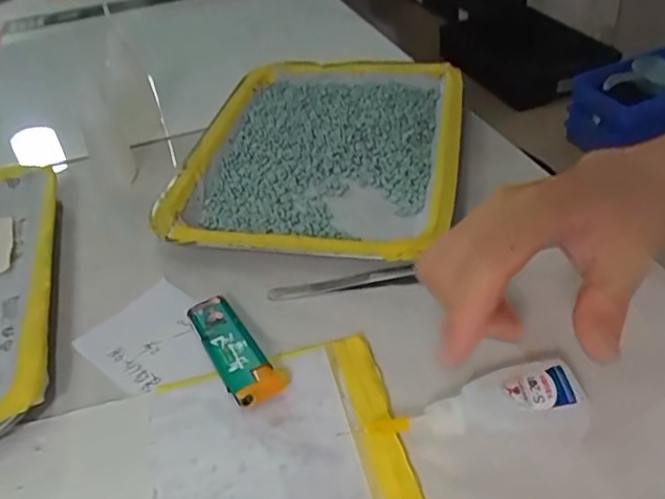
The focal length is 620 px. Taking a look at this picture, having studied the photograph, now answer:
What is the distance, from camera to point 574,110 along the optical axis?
6.599 ft

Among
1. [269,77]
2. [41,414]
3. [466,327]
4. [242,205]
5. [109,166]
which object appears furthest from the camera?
[269,77]

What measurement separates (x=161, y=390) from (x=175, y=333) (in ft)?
0.130

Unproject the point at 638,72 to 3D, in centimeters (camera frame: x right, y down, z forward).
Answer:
(100.8, -58.2, 203.0)

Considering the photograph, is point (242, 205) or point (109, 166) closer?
point (242, 205)

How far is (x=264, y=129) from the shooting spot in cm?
48.8

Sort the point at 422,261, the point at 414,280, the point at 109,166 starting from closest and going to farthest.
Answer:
the point at 422,261 < the point at 414,280 < the point at 109,166

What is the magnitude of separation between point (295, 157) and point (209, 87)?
35.7 centimetres

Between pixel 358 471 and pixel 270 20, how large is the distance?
73.9cm

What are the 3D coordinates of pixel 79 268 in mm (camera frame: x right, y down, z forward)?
(-165, 13, 401)

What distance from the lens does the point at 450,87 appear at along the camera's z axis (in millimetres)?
508

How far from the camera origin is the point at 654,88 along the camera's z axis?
2.014 m

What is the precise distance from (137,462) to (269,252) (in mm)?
133

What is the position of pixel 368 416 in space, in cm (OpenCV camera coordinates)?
(1.6, 7.6, 27.9)

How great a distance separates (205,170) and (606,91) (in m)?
1.872

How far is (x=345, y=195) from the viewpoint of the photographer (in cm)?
42.3

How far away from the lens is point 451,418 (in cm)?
26.1

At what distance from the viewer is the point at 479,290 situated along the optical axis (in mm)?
227

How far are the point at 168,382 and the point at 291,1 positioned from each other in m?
0.739

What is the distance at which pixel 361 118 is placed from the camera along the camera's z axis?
49.1 cm

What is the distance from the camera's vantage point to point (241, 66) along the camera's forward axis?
845mm

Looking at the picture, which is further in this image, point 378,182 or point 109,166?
point 109,166

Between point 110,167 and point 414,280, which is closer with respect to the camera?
point 414,280
